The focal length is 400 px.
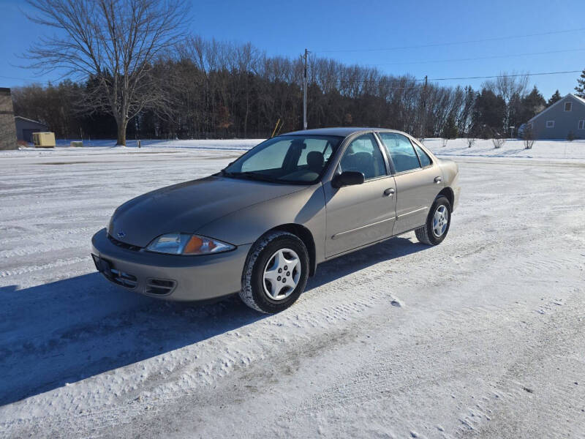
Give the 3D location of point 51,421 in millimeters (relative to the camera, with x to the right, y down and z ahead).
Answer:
(-1316, 1104, 2209)

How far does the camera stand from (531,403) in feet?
7.77

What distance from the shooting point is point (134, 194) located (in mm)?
8883

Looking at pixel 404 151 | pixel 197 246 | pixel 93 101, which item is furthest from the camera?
pixel 93 101

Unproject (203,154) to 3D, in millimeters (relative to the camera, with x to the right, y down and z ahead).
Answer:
(-5460, -3977, 24859)

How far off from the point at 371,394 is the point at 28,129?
67073 millimetres

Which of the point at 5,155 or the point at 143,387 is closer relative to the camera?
the point at 143,387

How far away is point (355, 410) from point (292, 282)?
53.3 inches

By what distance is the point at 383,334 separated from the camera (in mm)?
3150

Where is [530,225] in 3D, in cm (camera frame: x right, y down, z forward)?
(384, 10, 653)

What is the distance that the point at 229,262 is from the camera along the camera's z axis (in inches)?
119

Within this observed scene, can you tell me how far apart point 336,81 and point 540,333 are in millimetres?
79849

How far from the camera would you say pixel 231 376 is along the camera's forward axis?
2.63m

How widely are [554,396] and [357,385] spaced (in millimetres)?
1167

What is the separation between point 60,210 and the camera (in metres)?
7.39

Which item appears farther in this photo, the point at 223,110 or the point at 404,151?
the point at 223,110

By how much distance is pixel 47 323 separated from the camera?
326 centimetres

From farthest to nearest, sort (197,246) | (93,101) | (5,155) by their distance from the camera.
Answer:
(93,101), (5,155), (197,246)

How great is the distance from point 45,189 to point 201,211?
8412mm

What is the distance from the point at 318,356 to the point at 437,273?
2.18 meters

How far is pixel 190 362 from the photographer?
278 centimetres

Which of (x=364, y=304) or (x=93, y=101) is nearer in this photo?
(x=364, y=304)

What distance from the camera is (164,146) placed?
38.4m
